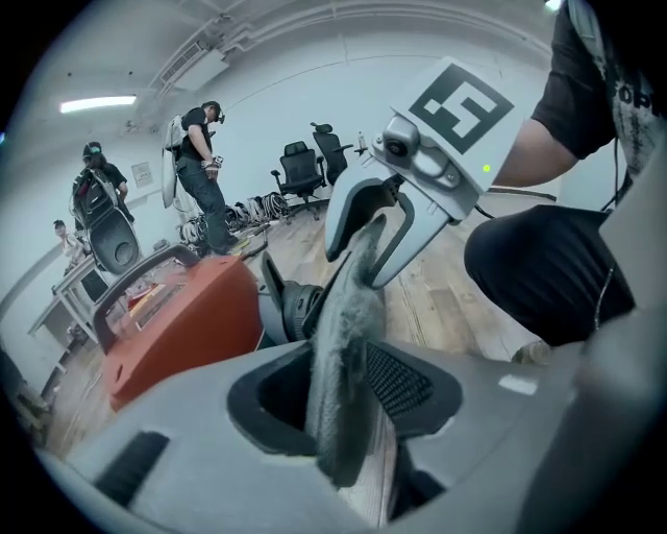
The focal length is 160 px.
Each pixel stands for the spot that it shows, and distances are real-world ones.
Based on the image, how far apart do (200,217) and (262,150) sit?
1.913 meters

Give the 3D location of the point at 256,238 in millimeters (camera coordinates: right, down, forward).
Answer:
(-960, -309, 1715)

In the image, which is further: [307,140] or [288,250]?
[307,140]

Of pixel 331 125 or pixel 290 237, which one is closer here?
pixel 290 237

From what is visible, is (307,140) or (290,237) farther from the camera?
(307,140)

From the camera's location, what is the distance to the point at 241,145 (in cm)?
205.9

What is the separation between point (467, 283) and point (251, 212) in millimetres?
2936

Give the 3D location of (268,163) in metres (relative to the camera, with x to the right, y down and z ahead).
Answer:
(-1.154, -1.664, 2.199)

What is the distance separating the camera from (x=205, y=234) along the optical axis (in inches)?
93.01

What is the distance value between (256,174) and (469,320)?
3152mm

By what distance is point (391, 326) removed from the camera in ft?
1.655

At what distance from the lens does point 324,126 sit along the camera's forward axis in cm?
169.1

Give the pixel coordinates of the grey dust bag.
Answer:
(352, 304)

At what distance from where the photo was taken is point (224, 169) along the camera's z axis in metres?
2.285

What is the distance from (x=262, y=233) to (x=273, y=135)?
1.639 m

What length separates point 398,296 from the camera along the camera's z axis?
0.611 metres

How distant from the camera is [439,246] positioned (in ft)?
2.843

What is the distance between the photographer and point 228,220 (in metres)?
2.262
